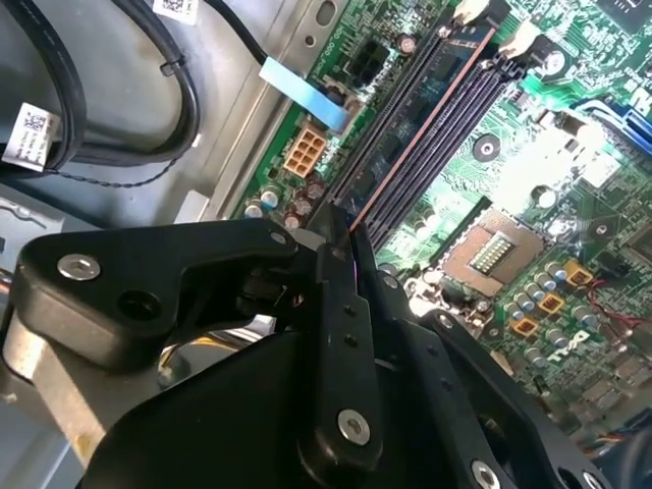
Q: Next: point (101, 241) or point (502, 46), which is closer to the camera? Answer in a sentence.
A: From the camera's viewpoint, the closer of point (101, 241) and point (502, 46) is point (101, 241).
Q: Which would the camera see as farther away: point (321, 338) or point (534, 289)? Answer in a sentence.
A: Between point (321, 338) and point (534, 289), the one lying at greater depth is point (534, 289).
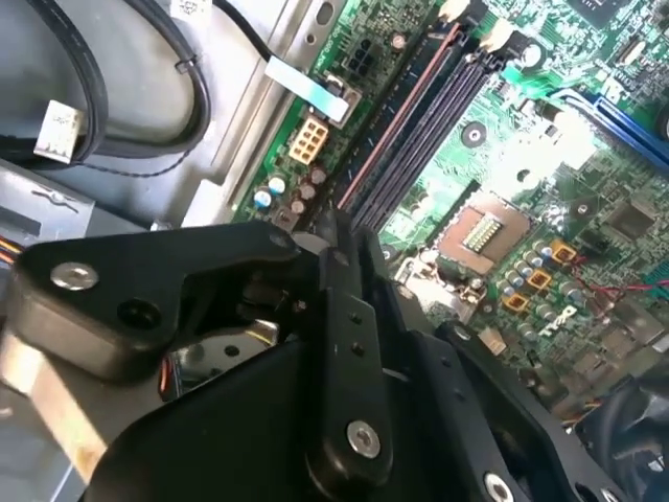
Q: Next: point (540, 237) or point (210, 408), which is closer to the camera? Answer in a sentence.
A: From the camera's viewpoint, the closer of point (540, 237) and point (210, 408) is point (210, 408).
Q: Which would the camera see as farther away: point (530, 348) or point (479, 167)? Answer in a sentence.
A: Between point (530, 348) and point (479, 167), the one lying at greater depth is point (530, 348).
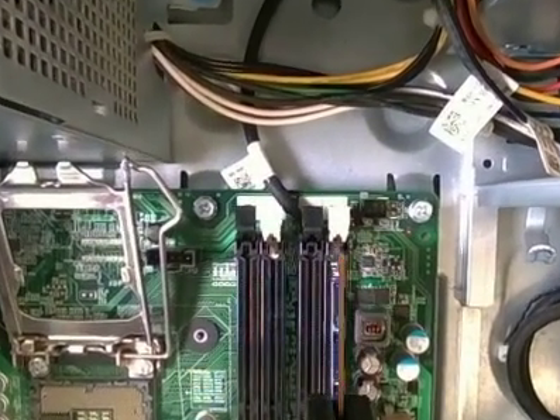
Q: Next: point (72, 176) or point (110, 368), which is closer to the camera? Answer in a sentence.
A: From the camera's viewpoint, the closer of point (72, 176) and point (110, 368) is point (72, 176).
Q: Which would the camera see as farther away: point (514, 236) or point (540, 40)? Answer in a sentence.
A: Between point (514, 236) and point (540, 40), the one lying at greater depth is point (514, 236).
